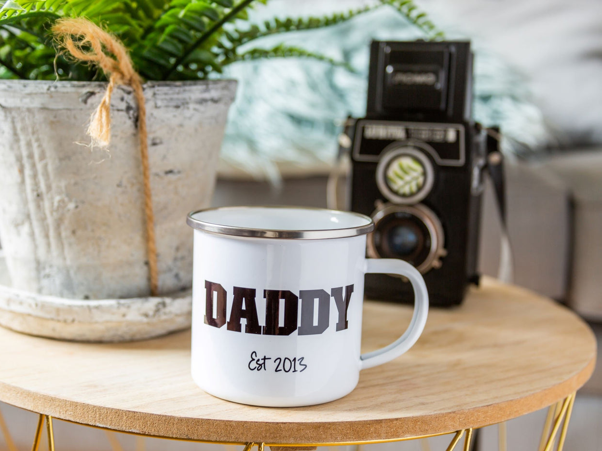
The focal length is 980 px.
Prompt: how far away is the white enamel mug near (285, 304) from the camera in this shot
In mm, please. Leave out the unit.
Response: 458

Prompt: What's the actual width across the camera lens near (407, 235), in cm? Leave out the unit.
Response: 5.0

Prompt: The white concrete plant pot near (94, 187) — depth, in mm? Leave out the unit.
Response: 538

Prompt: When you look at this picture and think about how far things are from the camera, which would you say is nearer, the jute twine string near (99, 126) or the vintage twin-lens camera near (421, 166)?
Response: jute twine string

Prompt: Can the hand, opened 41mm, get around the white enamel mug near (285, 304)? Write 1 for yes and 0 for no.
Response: 0

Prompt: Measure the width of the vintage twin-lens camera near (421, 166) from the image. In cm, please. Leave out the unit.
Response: 8.7

